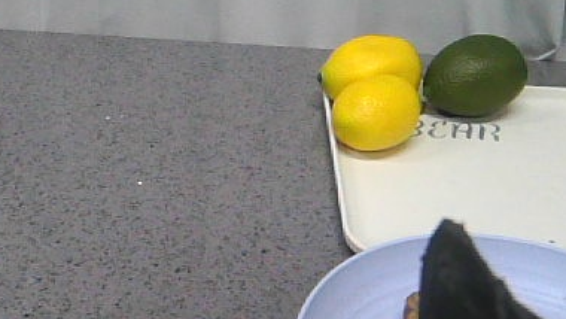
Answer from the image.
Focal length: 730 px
Prompt: The lime at (477, 73) width in inches? Round it.
Response: 3

Prompt: From the camera, how far is the lime at (477, 73) in inches? Round it.
Response: 23

